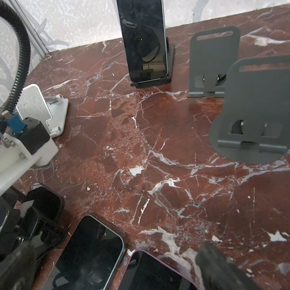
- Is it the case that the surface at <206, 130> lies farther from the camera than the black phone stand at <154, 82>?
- no
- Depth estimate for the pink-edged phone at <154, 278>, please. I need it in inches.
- 6.8 inches
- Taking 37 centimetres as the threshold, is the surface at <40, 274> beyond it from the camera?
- no
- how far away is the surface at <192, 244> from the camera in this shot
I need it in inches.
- 7.6 inches
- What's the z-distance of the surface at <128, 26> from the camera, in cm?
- 29.9 centimetres
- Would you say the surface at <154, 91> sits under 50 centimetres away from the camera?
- yes
